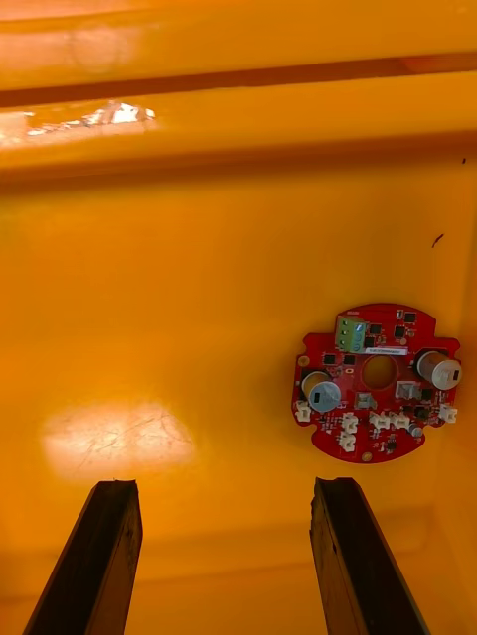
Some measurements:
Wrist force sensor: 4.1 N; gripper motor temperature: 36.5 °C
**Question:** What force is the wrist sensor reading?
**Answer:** The wrist force sensor reads 4.1 N.

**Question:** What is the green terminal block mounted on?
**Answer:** The red circuit board

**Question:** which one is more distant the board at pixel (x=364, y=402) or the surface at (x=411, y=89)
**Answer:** My answer is the board at pixel (x=364, y=402).

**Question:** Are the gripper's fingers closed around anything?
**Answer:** No, the fingers are apart with nothing held between them.

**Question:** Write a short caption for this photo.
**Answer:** A red circuit board lies in a yellow-orange plastic bin, in front of a robot gripper's two fingers.

